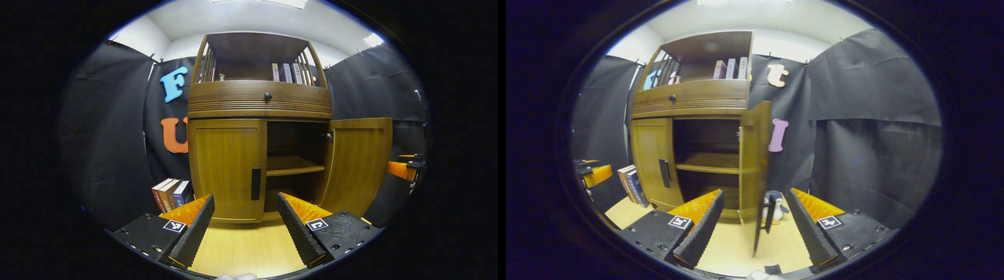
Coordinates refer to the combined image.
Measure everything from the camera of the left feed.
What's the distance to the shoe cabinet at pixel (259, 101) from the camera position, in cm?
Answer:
39.1
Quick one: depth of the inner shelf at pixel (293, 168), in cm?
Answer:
46.5
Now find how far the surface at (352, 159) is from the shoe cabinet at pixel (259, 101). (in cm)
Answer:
38.4
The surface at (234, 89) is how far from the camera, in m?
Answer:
0.387
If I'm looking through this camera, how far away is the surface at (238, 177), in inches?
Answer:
16.4
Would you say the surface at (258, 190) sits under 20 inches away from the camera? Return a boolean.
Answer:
true
